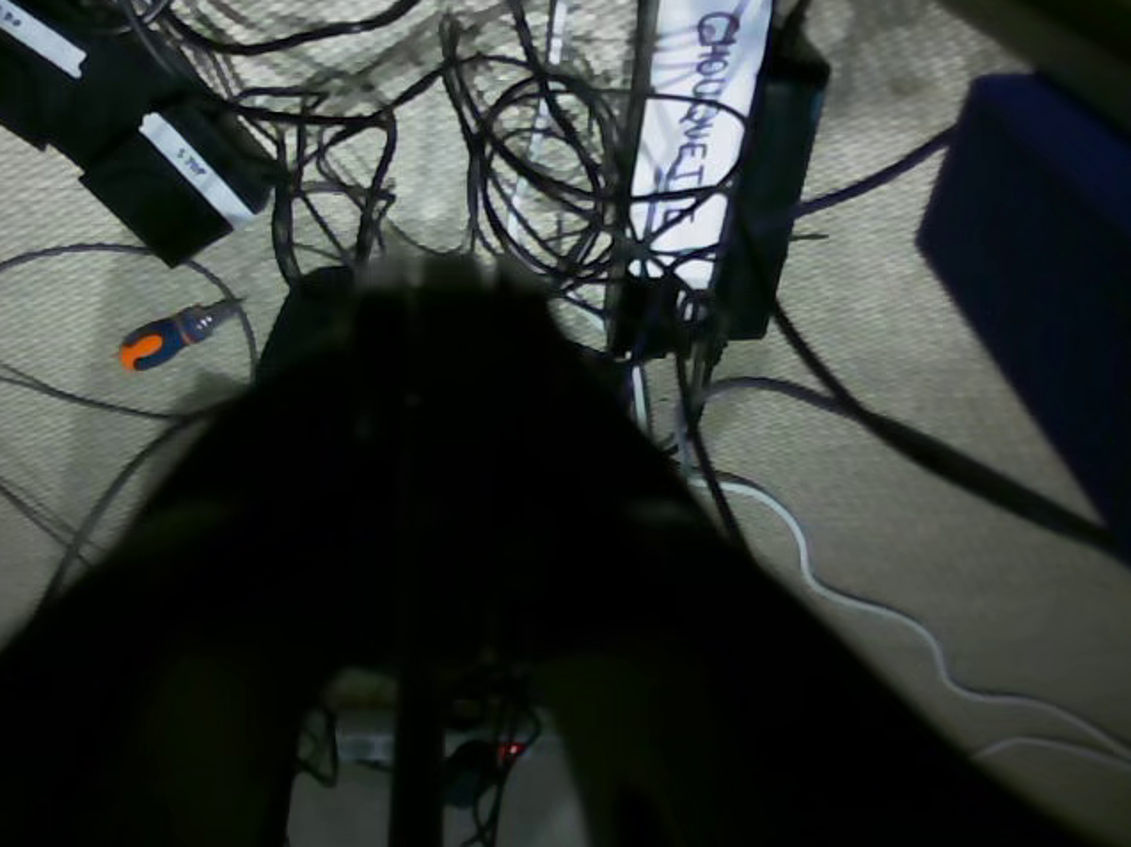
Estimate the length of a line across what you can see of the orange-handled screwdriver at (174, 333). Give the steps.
True size ≈ 10.6 cm
Edge pixels: (120, 361), (235, 303)
Size in pixels = √((235 - 120)² + (361 - 303)²) = 129 px
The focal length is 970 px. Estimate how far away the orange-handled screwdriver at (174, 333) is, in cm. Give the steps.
Depth = focal length × true size / size in pixels = 970 × 10.6 / 129 = 79.7 cm
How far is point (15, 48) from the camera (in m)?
0.62
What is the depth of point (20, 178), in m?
0.70
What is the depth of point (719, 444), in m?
0.87
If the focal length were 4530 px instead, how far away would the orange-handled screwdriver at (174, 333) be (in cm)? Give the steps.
Depth = focal length × true size / size in pixels = 4530 × 10.6 / 129 = 372.2 cm
